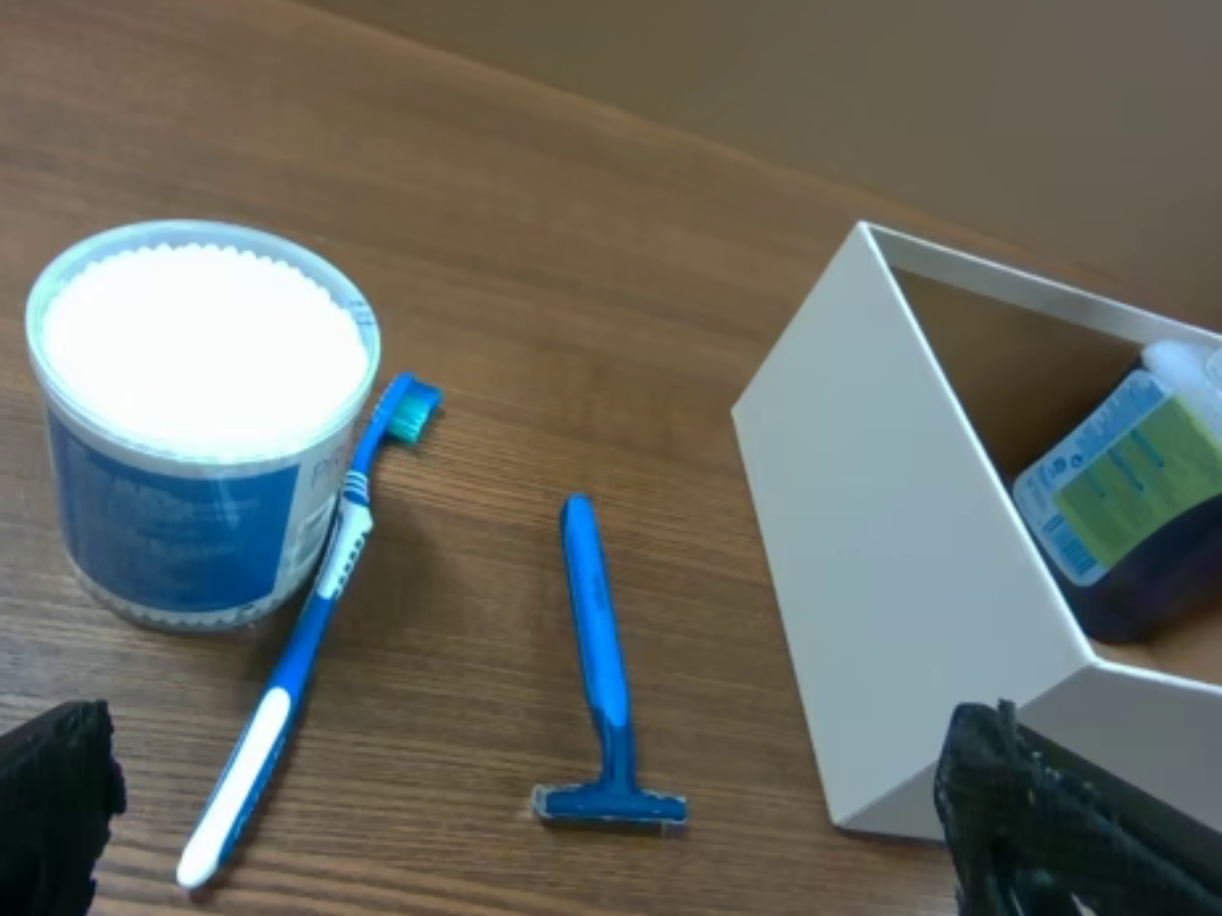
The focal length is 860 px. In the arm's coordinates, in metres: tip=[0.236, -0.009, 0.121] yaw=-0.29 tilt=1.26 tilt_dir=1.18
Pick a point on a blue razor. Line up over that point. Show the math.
Blue razor: pixel (611, 801)
Where the gripper would land: below the image
Gap right in the image ≈ 0.065 m
Gap up in the image ≈ 0.053 m
Image right, in the arm's axes = (cos(yaw), sin(yaw)) = (cos(-0.29), sin(-0.29)) = (0.958, -0.286)
Image up, in the arm's axes = (-sin(yaw), cos(yaw)) = (0.286, 0.958)
Move = gap right * image right + gap up * image up = 0.065 * (0.958, -0.286) + 0.053 * (0.286, 0.958) = (0.077, 0.032) m
Goal = tip + move = (0.236, -0.009) + (0.077, 0.032) = (0.313, 0.023) m
Distance to move = sqrt(0.077^2 + 0.032^2) = 0.083 m
Lined up before the move (within 0.02 m)? 0.083 >= 0.02, so no
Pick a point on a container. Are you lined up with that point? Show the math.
Container: pixel (193, 529)
Where the gripper would land: below the image
Gap right in the image ≈ -0.055 m
Gap up in the image ≈ 0.083 m
Image right, in the arm's axes = (cos(yaw), sin(yaw)) = (cos(-0.29), sin(-0.29)) = (0.958, -0.286)
Image up, in the arm's axes = (-sin(yaw), cos(yaw)) = (0.286, 0.958)
Move = gap right * image right + gap up * image up = -0.055 * (0.958, -0.286) + 0.083 * (0.286, 0.958) = (-0.029, 0.095) m
Goal = tip + move = (0.236, -0.009) + (-0.029, 0.095) = (0.207, 0.086) m
Distance to move = sqrt((-0.029)^2 + 0.095^2) = 0.099 m
Lined up (within 0.02 m)? 0.099 >= 0.02, so no
